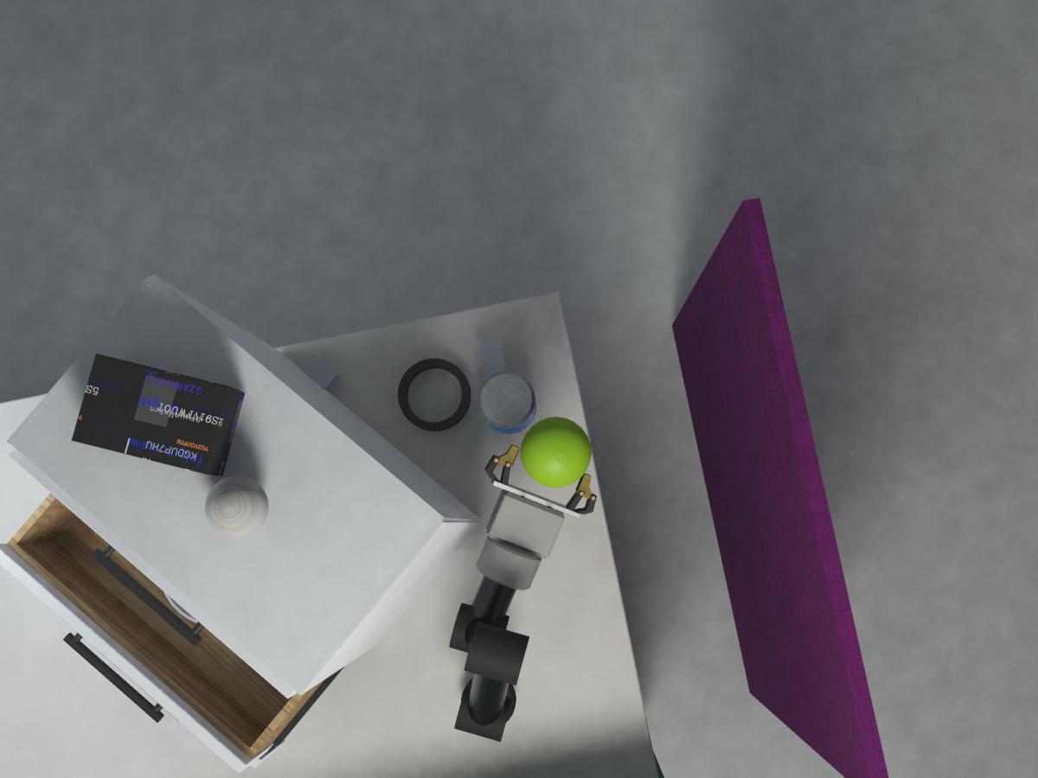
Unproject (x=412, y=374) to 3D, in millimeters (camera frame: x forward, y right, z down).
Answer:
(1753, -145, -19)

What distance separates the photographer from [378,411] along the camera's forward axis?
1773mm

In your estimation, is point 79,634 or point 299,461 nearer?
point 299,461

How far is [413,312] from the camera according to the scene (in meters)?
2.454

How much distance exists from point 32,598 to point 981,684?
5.358ft

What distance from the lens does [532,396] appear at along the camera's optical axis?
165.9 centimetres

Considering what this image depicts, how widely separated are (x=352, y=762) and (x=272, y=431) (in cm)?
69.2

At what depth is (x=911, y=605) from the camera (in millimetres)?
2370

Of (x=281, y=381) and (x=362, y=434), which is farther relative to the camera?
(x=362, y=434)

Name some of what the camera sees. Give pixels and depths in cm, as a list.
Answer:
- ball [236, 506]: 114.5 cm
- can [507, 402]: 165.9 cm

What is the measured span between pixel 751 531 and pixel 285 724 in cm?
80.8

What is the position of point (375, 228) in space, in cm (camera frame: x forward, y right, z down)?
(247.3, -27.4, -30.7)

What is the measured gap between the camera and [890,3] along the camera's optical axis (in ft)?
8.162

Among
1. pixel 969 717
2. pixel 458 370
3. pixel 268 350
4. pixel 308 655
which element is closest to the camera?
pixel 308 655

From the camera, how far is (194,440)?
115.0cm

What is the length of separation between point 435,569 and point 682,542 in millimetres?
884

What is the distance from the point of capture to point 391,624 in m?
1.638

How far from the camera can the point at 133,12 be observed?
8.310 ft
